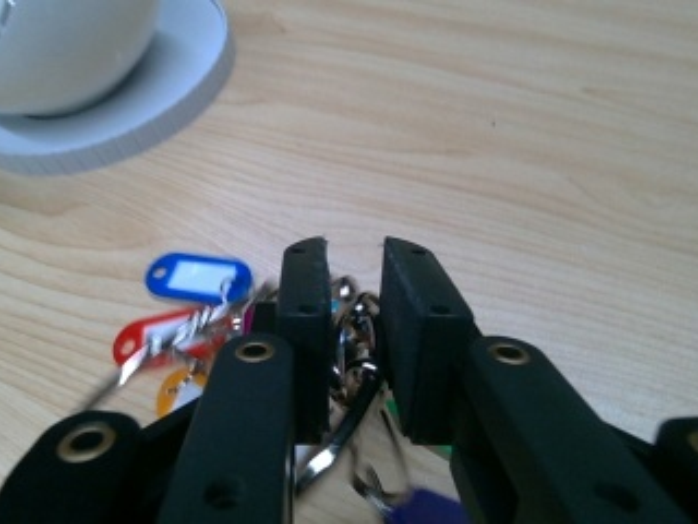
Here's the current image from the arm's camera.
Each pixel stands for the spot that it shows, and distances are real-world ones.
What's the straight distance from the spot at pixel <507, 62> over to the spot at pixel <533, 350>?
About 9.0 in.
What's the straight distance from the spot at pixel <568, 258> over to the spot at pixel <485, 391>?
About 5.7 in.
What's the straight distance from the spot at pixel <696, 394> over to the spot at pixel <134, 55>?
About 10.7 in.
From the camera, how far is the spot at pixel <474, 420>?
About 2.9 in.
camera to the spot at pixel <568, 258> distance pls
About 7.7 in.
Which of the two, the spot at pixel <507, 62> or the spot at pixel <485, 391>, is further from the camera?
The spot at pixel <507, 62>.
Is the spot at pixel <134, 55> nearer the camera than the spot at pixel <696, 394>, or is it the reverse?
The spot at pixel <696, 394>.
